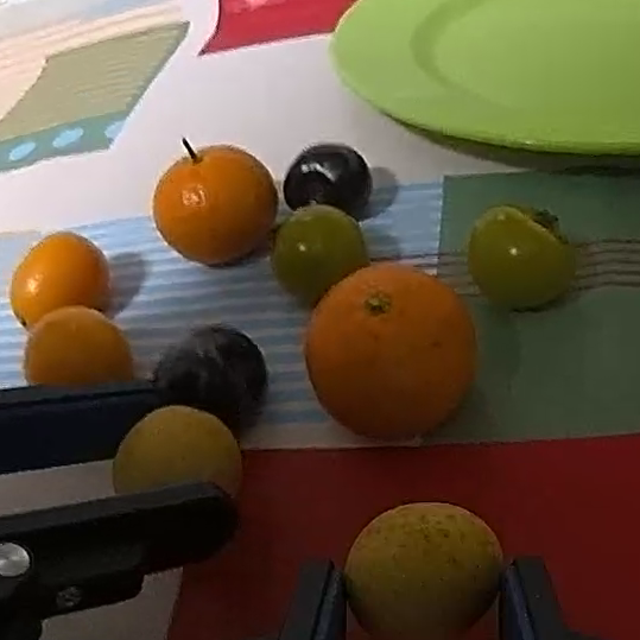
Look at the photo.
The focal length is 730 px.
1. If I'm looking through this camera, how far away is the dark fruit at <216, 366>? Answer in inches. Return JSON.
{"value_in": 6.7}
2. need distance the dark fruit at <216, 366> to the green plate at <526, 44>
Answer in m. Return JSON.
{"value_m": 0.211}
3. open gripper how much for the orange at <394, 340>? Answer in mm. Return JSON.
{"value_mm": 39}
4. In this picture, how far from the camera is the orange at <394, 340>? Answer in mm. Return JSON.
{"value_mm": 158}
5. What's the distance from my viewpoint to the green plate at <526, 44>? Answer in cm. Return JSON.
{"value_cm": 29.3}
